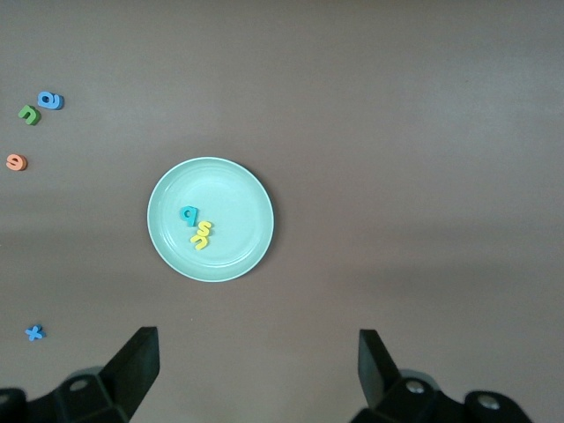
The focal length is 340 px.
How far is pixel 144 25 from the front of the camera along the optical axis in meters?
0.510

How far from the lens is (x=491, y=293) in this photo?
566 millimetres

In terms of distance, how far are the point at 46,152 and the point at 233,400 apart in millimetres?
530

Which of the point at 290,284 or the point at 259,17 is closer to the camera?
the point at 259,17

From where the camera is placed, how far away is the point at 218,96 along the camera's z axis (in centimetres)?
52.5

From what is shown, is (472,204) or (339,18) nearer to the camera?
(339,18)

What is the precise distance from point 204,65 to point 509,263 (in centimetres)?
58.2

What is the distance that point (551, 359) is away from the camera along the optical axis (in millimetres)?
582

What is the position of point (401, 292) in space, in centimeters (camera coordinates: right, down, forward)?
(19.6, 13.3, 56.9)

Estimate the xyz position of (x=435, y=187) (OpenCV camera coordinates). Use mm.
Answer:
(240, -41, 539)

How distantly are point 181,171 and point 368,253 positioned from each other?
12.91 inches

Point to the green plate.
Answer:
[239,203]

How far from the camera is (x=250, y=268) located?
0.542 meters

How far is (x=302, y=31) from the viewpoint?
1.661ft

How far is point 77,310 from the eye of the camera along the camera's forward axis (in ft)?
1.942

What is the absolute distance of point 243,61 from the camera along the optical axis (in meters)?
0.515

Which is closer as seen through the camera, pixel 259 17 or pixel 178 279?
pixel 259 17

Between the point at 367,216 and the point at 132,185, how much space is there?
383 mm
